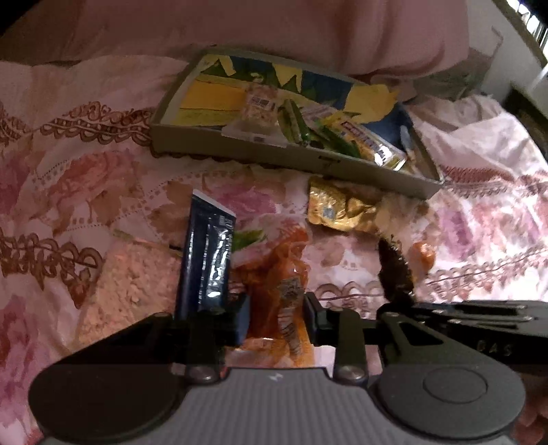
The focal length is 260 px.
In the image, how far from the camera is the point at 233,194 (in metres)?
0.236

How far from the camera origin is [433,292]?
0.225 meters

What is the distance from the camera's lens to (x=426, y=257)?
0.770ft

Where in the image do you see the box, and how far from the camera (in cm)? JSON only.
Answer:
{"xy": [239, 150], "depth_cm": 24.1}

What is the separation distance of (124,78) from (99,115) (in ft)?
0.343

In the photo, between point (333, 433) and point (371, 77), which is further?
point (371, 77)

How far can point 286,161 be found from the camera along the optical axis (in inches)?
10.05

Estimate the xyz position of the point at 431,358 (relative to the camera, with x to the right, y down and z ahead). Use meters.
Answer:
(0.044, 0.035, 0.057)

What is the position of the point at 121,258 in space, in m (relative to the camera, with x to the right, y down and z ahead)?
(-0.115, 0.015, 0.162)

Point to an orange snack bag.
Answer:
[279,291]

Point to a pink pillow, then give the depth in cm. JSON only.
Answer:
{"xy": [239, 27], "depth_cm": 38.5}

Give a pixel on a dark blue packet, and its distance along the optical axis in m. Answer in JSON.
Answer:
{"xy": [205, 259], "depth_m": 0.166}

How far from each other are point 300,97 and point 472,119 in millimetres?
507

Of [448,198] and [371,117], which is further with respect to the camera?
[371,117]

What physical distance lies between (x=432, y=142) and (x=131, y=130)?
1.399 feet

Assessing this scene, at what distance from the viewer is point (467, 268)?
0.264 metres

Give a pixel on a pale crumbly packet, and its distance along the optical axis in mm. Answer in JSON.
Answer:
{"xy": [134, 277], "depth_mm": 155}

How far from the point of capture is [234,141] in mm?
230

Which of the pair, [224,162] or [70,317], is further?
[224,162]

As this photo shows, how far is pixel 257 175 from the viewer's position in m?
0.256

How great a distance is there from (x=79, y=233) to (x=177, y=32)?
0.479 m

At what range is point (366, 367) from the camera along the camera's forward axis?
0.200ft
